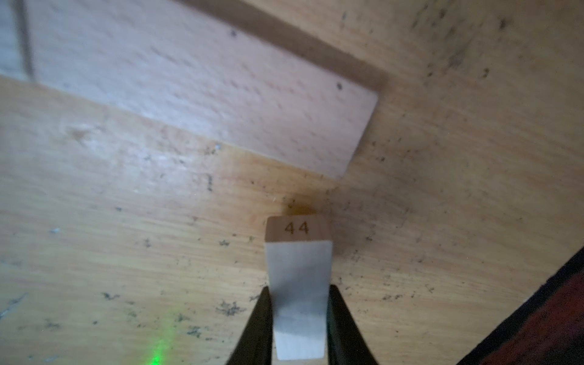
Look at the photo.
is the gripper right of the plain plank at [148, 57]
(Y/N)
Y
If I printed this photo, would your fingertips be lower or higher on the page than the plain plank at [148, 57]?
lower
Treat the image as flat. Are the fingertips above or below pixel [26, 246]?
below
